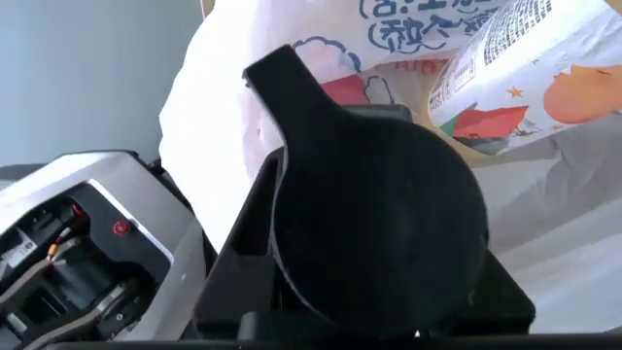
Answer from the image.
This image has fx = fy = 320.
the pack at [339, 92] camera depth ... 21.0 cm
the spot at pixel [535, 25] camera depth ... 10.8 cm
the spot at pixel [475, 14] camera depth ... 18.4 cm
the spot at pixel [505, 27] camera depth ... 12.4 cm
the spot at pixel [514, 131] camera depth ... 14.6 cm
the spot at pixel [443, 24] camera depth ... 19.1 cm
